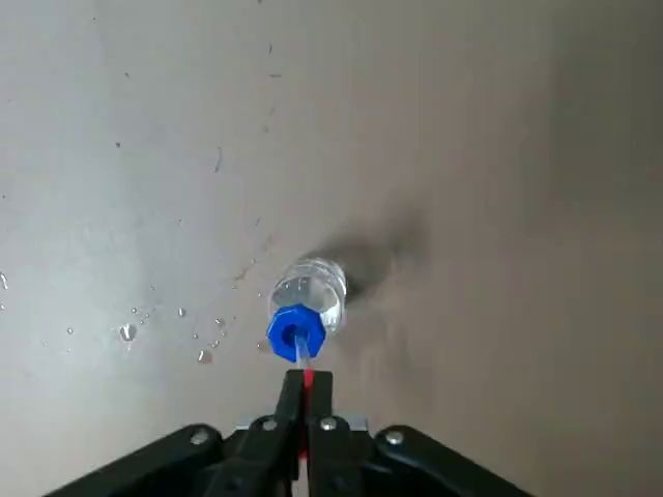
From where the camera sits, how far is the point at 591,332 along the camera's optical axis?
0.349m

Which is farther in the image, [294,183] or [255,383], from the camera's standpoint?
[255,383]

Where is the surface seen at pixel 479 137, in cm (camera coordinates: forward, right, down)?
(31.8, 11.6, -9.0)

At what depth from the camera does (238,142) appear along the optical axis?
12.89 inches

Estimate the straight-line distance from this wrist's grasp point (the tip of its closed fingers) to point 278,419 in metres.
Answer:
0.044

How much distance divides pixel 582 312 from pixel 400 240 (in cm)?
17.2

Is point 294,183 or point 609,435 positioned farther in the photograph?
point 609,435

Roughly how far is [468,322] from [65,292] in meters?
0.365

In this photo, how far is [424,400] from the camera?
1.218 feet

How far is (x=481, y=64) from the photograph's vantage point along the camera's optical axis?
1.005ft

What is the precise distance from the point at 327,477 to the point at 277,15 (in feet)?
1.056

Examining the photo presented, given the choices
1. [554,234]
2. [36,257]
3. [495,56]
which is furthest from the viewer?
[36,257]

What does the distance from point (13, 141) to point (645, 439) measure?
2.035ft

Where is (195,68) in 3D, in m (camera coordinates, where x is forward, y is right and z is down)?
(0.317, -0.109, -0.144)

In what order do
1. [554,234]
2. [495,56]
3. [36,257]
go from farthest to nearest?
[36,257], [554,234], [495,56]

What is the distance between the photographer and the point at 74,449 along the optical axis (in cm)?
40.1

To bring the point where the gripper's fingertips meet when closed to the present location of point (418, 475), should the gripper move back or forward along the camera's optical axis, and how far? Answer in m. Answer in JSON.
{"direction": "back", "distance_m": 0.066}

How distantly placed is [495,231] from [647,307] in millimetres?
150

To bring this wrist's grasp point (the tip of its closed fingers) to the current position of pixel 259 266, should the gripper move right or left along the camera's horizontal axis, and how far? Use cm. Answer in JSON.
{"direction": "left", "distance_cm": 5.5}

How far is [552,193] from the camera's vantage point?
0.325m

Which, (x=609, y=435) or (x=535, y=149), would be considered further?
(x=609, y=435)

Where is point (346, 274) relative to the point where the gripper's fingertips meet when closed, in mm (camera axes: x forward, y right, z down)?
(192, 20, -33)

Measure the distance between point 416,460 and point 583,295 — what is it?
1.044 ft

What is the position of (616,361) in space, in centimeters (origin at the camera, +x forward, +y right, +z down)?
(35.4, 25.3, 10.0)

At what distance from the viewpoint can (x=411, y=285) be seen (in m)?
0.347

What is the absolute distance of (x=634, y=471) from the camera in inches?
14.86

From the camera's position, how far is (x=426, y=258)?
341 millimetres
